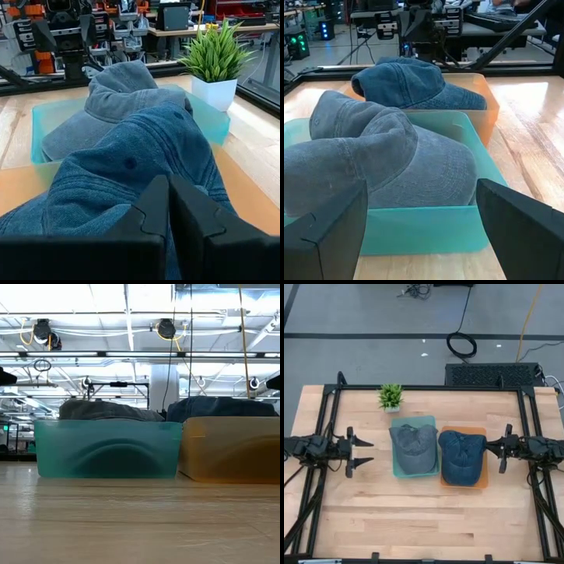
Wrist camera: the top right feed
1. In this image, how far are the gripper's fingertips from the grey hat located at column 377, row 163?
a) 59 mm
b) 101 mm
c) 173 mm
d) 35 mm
b
